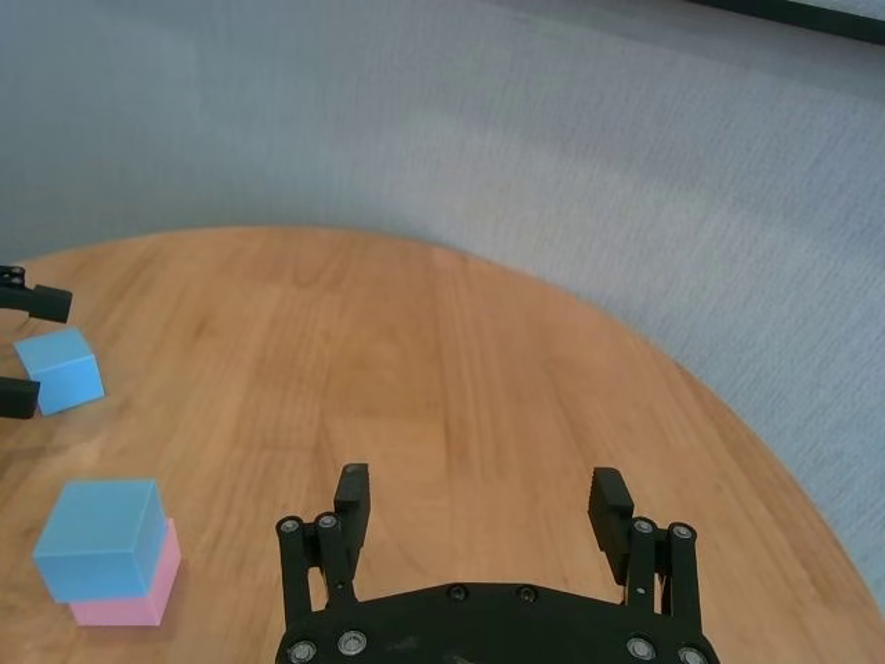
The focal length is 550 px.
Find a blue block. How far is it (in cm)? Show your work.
Pixel: (100, 545)
Edge pixels: (97, 482), (102, 598)
Apparent size = √((102 - 97)² + (598 - 482)²) = 116 px
Real size ≈ 4.0 cm
Distance = focal length · real size / apparent size = 550 · 4.0 / 116 = 19.0 cm
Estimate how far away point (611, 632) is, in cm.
9.8
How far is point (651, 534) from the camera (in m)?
0.139
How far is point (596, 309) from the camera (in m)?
0.488
